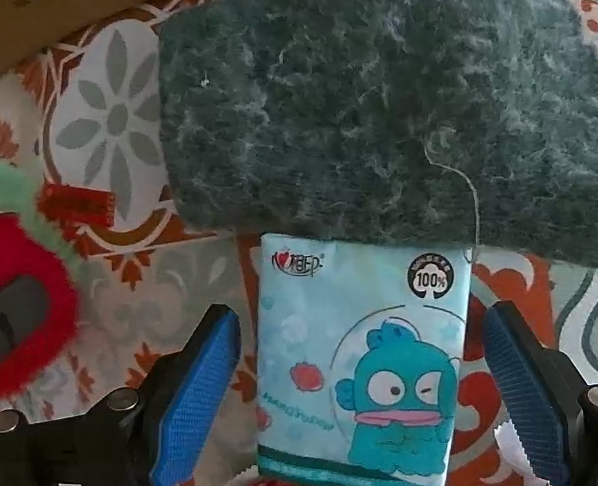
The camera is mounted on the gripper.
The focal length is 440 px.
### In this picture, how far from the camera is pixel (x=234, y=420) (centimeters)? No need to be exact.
15 cm

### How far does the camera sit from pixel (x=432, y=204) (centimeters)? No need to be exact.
9 cm

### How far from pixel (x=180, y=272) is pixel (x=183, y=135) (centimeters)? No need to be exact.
5 cm

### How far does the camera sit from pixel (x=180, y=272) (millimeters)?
148 mm

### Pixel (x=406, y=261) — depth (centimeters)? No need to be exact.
10 cm

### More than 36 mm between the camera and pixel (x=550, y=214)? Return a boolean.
true

